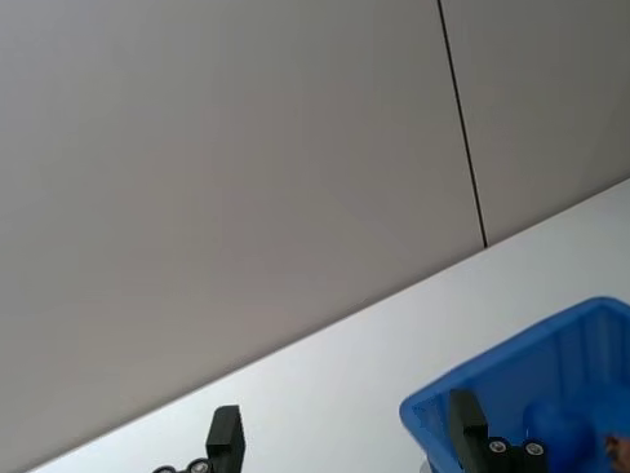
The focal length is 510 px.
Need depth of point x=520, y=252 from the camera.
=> 57.8 cm.
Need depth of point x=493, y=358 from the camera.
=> 34.1 cm.
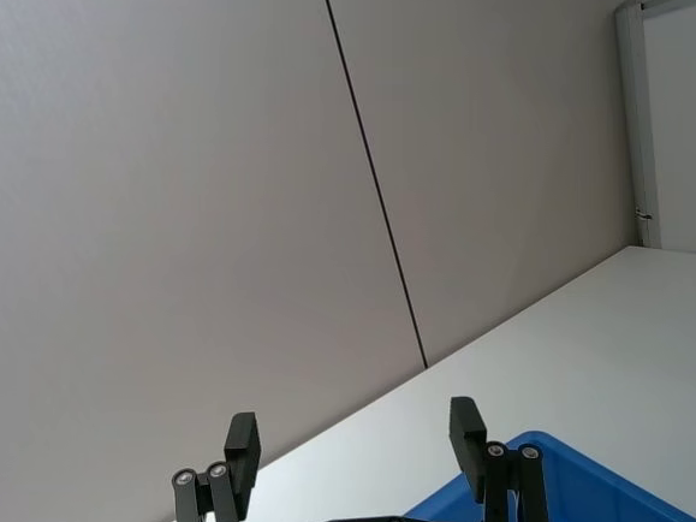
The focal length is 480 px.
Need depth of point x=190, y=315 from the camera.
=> 46.2 cm.
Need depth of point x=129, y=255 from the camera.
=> 42.8 cm.
